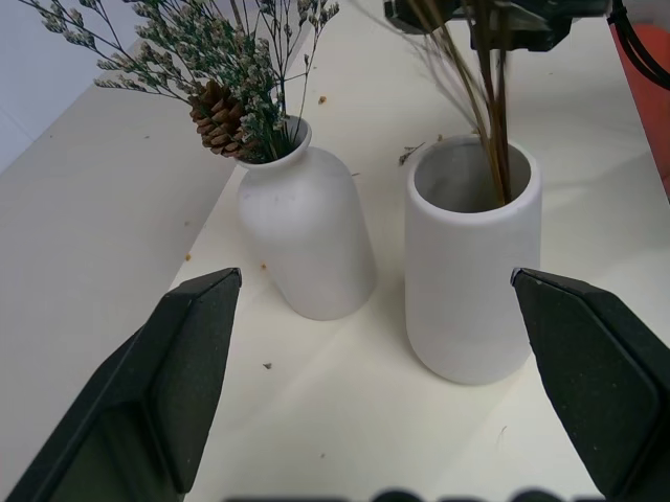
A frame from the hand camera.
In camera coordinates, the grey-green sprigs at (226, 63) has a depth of 17.0 cm.
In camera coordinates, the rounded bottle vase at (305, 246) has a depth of 23.2 cm.
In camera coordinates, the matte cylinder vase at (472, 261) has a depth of 17.5 cm.
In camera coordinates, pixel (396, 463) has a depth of 22.3 cm.
